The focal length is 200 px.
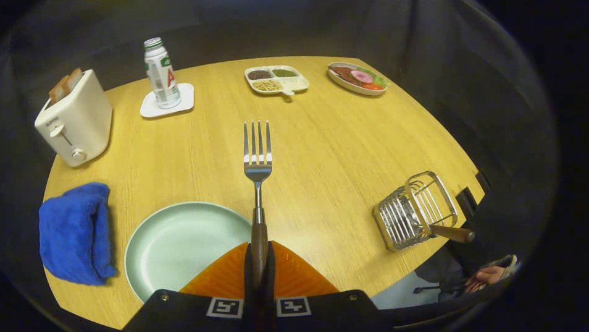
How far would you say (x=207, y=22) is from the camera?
393 mm

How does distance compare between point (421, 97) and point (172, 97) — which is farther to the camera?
point (421, 97)

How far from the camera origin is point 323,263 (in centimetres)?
24.2

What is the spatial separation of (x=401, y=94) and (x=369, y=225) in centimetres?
59.1

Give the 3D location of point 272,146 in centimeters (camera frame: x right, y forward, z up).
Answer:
(-3.9, 35.9, 4.1)

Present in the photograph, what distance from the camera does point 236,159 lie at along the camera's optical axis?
32.6 centimetres

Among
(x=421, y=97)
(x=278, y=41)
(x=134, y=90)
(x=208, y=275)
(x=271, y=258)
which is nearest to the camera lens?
(x=208, y=275)

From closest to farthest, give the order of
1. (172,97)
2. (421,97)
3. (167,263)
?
(167,263)
(172,97)
(421,97)

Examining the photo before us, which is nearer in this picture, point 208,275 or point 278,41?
point 208,275

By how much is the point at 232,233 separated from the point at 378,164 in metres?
0.303

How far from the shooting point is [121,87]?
40.8 cm

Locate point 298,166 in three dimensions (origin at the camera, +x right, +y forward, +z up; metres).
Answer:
(0.007, 0.339, -0.001)

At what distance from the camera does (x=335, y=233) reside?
27.3 cm

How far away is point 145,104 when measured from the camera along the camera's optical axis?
0.362 m

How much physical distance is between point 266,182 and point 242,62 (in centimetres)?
52.0

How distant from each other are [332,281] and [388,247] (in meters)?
0.107

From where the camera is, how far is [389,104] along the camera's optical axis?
542 mm

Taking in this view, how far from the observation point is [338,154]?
1.222 feet

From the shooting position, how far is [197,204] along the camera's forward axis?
0.234m

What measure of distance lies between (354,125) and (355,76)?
0.258 metres

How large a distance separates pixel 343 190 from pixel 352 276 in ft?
0.525

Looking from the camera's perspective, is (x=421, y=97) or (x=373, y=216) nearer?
(x=373, y=216)

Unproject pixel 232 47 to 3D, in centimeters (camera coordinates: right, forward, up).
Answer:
(-18.5, 51.6, 44.3)
